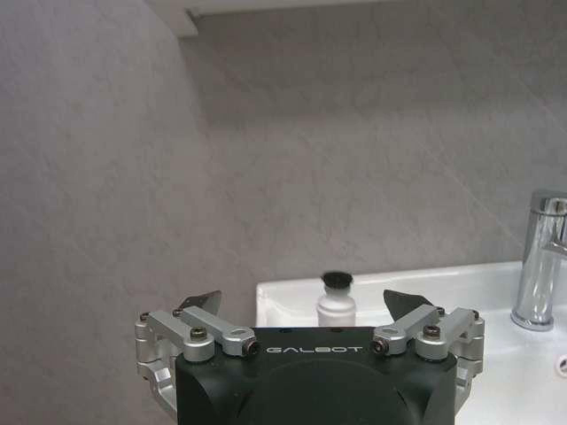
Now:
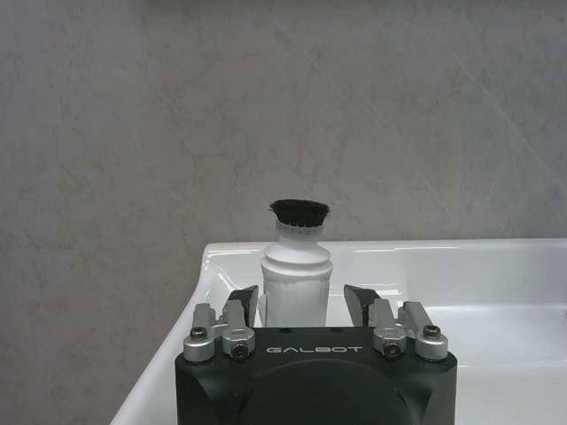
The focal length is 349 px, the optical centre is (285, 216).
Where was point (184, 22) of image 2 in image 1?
[235, 134]
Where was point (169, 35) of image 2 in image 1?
[225, 143]
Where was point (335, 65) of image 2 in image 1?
[340, 156]
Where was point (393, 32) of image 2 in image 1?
[379, 132]
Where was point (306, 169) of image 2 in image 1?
[324, 227]
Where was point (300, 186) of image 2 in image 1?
[321, 239]
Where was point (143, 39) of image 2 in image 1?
[207, 147]
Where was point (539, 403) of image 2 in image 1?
[488, 377]
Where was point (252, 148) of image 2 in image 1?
[285, 215]
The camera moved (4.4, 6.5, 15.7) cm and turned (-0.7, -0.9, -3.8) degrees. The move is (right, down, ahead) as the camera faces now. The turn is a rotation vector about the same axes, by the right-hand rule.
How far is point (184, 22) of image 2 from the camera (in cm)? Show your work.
Same point in image 1: (235, 134)
Lens distortion: small
Corrected for the turn = (235, 134) rotated by (0.7, 0.9, 3.8) degrees = (246, 127)
Disparity in y = 127 - 22 = 105 px
Pixels from centre = 127 - 216 = -89 px
Depth = (focal length × move down - pixels from centre × move ahead) / disparity = (349 × 6.5 - (-89) × 15.7) / 105 = (2268.5 - (-1397.3)) / 105 = 3665.8 / 105 = 34.9 cm
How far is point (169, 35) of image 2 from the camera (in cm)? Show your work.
Same point in image 1: (225, 143)
Lens distortion: small
Corrected for the turn = (225, 143) rotated by (0.7, 0.9, 3.8) degrees = (236, 135)
Disparity in y = 135 - 35 = 100 px
Pixels from centre = 135 - 216 = -81 px
Depth = (focal length × move down - pixels from centre × move ahead) / disparity = (349 × 6.5 - (-81) × 15.7) / 100 = (2268.5 - (-1271.7)) / 100 = 3540.2 / 100 = 35.4 cm
